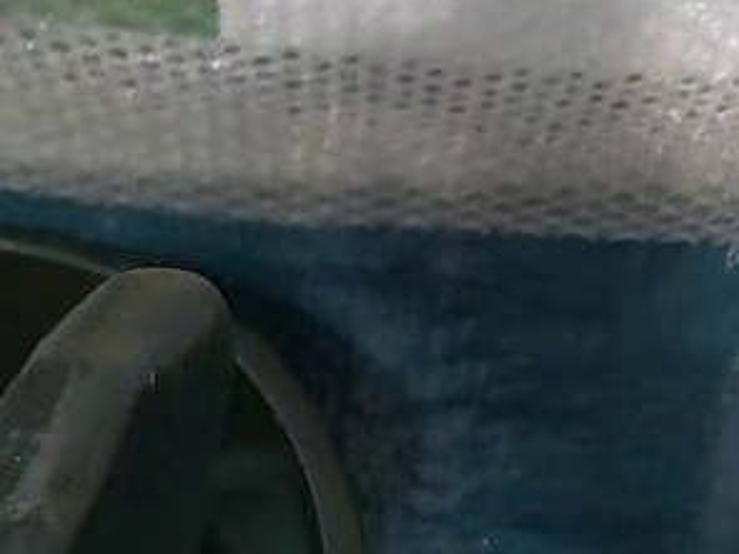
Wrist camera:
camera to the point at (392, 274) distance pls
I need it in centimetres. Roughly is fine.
33 cm
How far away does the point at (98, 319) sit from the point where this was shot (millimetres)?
84 mm
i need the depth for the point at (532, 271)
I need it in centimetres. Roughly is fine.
32 cm
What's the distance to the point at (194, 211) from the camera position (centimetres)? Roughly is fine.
32 cm
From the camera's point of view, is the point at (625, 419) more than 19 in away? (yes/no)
no
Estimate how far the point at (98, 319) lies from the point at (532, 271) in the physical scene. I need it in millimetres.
252 mm
